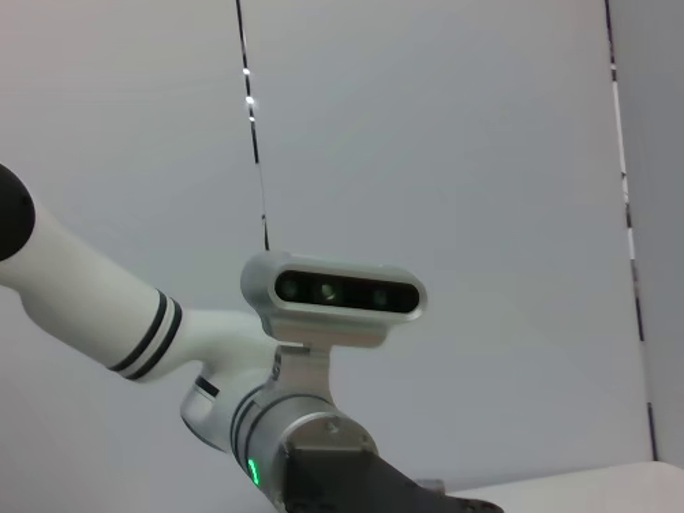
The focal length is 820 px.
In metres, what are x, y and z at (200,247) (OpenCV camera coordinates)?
(-0.148, -0.009, 0.862)

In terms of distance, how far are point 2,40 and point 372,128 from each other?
15.00 inches

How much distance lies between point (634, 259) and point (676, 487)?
0.801 ft

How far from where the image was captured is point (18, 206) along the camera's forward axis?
1.367 ft

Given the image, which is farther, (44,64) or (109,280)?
(44,64)

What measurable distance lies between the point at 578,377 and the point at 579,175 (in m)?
0.222

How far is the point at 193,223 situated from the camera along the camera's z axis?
2.822ft

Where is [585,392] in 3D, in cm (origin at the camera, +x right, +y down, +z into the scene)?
(26.8, 15.0, 91.8)

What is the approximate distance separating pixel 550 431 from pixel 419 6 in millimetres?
483

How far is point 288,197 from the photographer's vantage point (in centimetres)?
87.3

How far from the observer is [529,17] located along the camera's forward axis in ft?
2.966

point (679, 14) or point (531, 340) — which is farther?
point (531, 340)

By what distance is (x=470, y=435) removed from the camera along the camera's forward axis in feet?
2.963

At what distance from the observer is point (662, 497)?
80.2 cm

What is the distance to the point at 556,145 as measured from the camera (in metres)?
0.909

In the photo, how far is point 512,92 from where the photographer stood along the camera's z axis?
902mm

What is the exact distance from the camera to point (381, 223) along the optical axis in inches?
34.91

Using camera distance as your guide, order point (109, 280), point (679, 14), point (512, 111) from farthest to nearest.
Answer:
point (512, 111) → point (679, 14) → point (109, 280)

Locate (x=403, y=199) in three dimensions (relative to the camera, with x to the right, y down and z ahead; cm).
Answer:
(6.6, -6.1, 88.9)

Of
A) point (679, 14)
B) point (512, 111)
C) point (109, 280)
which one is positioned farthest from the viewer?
point (512, 111)

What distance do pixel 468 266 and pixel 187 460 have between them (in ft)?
1.189

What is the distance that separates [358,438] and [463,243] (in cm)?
51.8
